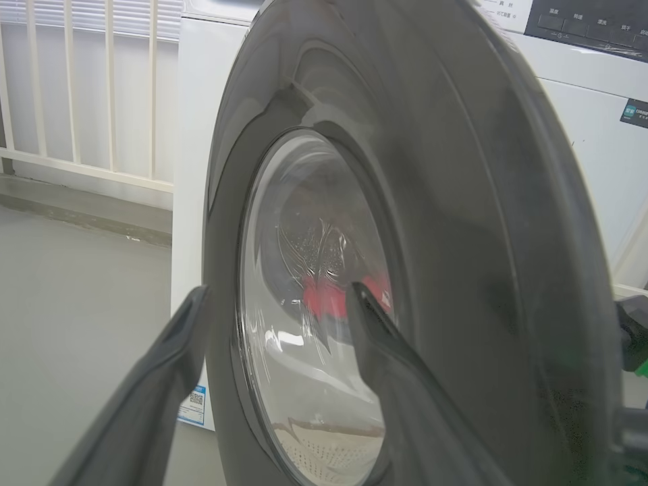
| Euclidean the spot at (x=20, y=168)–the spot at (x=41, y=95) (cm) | 35.0 |
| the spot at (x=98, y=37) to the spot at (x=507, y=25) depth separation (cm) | 56.7 |
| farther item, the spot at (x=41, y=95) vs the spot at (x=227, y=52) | spot at (x=41, y=95) |
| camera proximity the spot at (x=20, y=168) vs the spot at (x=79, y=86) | spot at (x=79, y=86) |
